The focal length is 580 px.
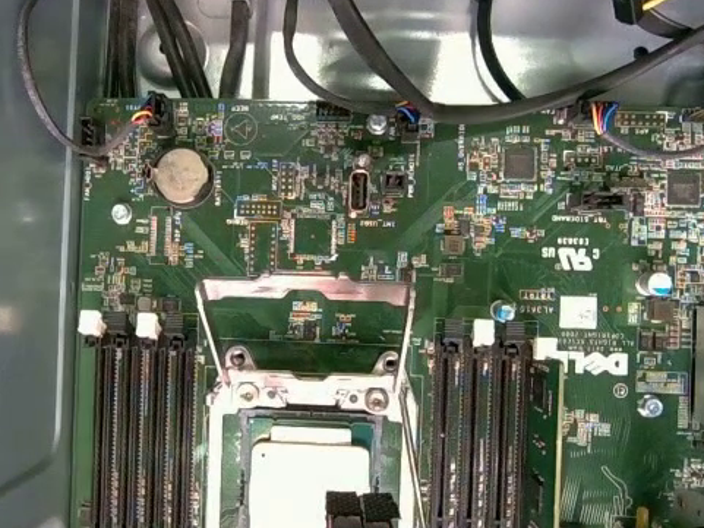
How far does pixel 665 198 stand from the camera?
21.3 cm

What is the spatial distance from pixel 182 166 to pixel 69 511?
0.138 metres

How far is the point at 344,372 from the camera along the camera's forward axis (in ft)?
0.693

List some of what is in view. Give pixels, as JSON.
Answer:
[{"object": "open cpu cover", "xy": [306, 290]}]

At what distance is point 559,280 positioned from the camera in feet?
0.697

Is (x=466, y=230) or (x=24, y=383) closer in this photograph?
(x=24, y=383)

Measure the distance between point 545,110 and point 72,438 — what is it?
0.690ft

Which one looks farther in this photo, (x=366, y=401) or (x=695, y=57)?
(x=695, y=57)

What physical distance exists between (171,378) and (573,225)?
156 mm

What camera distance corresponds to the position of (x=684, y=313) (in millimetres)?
212

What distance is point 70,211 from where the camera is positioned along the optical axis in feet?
0.682

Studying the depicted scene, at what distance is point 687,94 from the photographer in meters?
0.229

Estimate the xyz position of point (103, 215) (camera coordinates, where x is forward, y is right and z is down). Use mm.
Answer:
(213, -94, -18)

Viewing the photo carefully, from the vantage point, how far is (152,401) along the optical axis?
0.684ft

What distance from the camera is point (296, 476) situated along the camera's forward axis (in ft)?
0.662

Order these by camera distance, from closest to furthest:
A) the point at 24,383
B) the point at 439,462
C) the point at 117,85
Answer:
the point at 24,383, the point at 439,462, the point at 117,85

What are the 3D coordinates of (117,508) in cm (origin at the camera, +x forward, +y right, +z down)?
(20.8, -8.7, 9.1)

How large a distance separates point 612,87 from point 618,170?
0.098 feet
